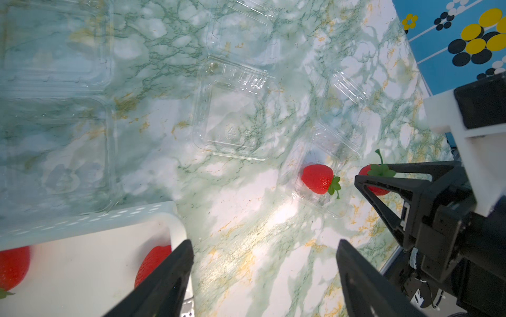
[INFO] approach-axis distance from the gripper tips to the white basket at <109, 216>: 74 millimeters
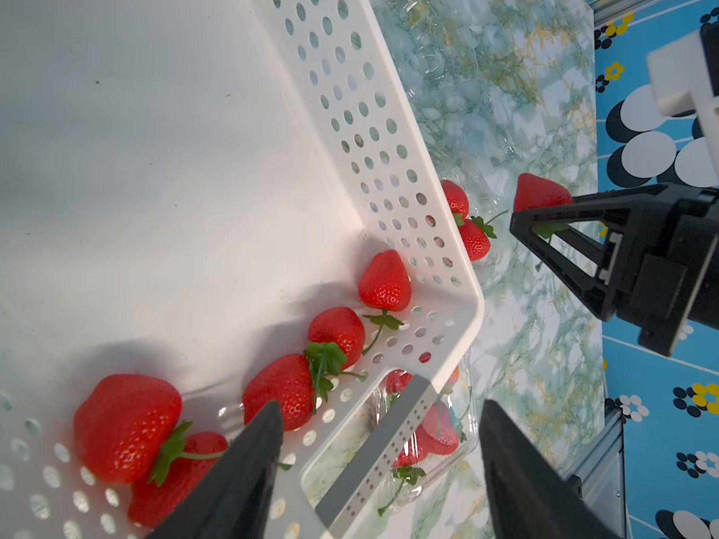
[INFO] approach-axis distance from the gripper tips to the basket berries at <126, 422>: 31 millimeters
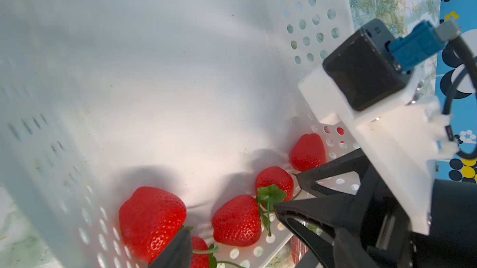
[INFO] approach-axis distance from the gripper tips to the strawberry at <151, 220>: 41 millimeters
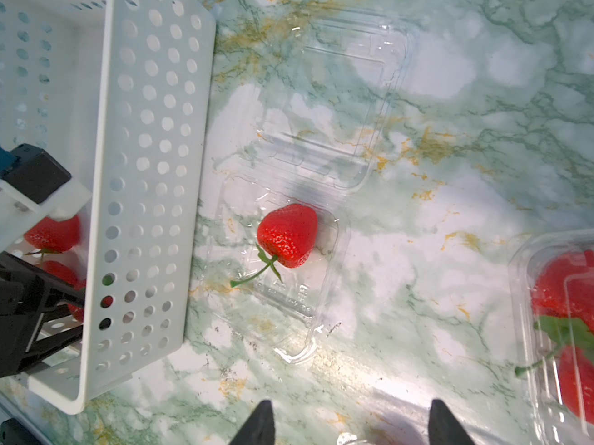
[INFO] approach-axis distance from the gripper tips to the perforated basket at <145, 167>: 148 millimeters
